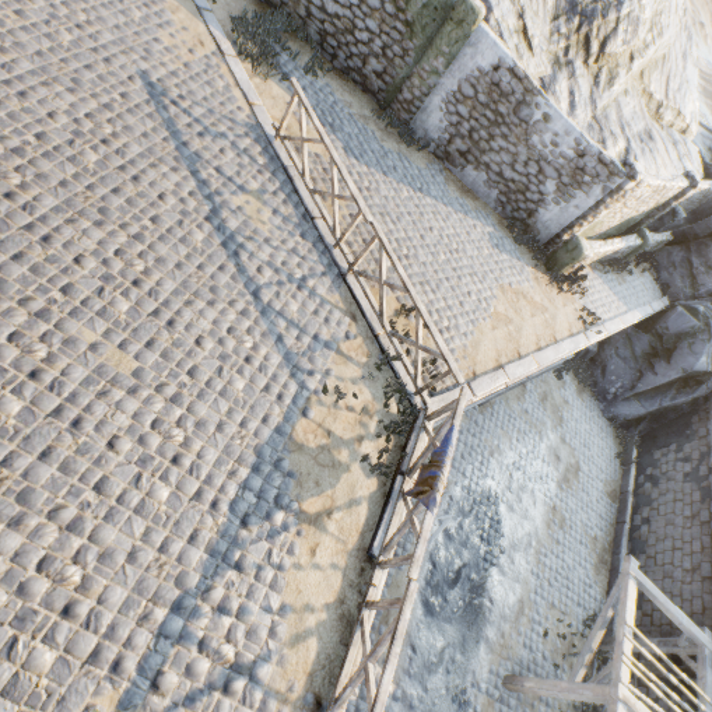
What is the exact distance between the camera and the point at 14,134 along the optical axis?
278 inches

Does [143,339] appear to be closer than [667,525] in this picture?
Yes

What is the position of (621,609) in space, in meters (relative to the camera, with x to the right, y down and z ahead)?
(5.93, 5.67, 9.55)

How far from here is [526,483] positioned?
14.2 meters

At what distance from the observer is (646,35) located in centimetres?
1933

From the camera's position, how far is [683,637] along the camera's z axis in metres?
10.4

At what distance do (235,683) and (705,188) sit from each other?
22.9m

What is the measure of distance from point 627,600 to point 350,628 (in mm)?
7334

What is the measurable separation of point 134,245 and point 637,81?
22.2 meters

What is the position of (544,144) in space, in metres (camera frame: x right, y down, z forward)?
(5.15, -5.69, 12.75)

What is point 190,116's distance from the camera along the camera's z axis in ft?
30.4

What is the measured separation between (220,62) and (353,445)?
915cm

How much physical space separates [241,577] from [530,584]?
1003cm

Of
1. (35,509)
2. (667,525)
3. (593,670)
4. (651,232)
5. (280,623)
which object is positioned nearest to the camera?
(35,509)

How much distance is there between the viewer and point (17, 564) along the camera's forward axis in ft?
15.1

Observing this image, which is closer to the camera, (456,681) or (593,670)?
(456,681)

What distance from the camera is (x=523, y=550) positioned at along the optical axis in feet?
42.0

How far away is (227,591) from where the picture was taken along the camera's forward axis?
5.47 meters

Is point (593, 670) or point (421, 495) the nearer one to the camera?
point (421, 495)

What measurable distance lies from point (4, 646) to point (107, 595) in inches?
37.1

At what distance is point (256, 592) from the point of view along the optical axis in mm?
5635

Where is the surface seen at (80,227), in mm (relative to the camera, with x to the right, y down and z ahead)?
(-4136, -1894, 6890)

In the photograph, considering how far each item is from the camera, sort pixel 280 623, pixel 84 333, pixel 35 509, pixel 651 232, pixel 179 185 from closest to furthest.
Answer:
pixel 35 509
pixel 280 623
pixel 84 333
pixel 179 185
pixel 651 232
